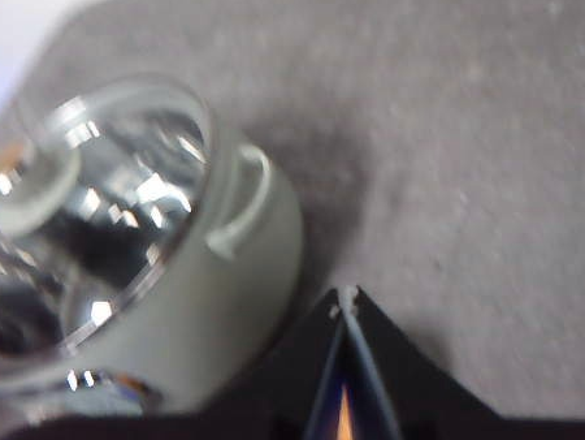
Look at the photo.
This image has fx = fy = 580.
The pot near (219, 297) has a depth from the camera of 0.375 m.
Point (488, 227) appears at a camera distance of 0.398 m.
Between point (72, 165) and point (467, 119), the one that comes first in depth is point (72, 165).
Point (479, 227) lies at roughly 0.402 m from the camera.
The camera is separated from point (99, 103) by 0.466 m.
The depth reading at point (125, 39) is 0.859 m.
